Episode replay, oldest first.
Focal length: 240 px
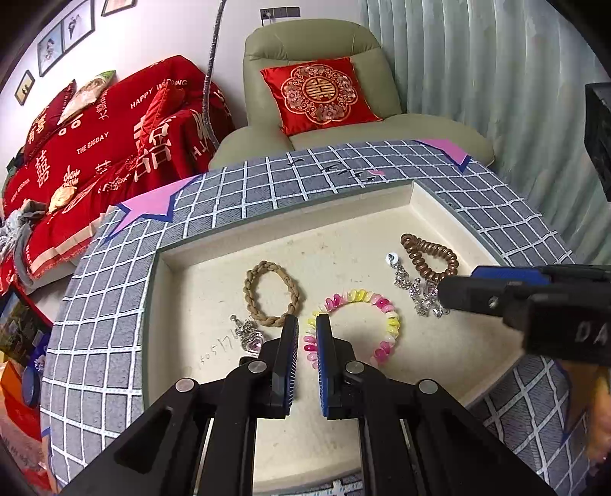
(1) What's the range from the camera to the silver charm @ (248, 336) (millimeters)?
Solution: 159
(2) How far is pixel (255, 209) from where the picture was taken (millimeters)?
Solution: 279
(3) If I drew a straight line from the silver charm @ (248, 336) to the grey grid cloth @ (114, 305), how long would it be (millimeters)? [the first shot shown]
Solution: 181
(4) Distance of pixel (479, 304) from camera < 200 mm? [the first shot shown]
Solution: Yep.
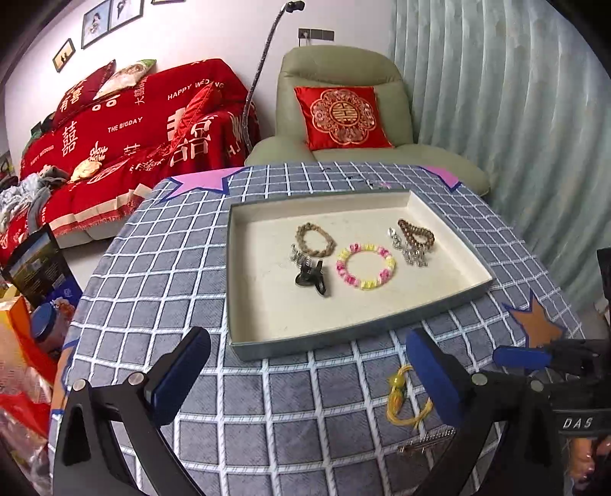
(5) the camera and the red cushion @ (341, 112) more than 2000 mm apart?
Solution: Nope.
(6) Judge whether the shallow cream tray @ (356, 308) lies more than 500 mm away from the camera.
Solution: Nope.
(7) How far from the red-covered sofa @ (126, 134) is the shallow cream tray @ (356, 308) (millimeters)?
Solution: 1736
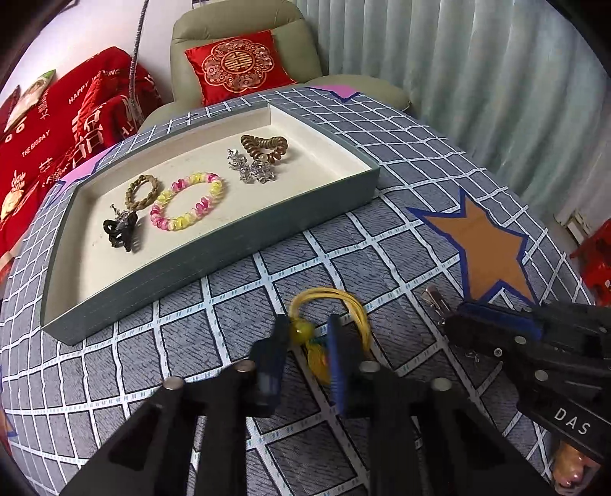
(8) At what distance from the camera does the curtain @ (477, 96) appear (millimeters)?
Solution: 448
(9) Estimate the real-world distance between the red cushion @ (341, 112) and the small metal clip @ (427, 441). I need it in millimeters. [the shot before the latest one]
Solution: 1140
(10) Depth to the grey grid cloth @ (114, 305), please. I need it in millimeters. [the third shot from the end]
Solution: 197
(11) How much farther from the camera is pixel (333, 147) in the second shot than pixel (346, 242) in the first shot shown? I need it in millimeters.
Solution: 724
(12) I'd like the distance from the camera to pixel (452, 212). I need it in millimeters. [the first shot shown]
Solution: 202
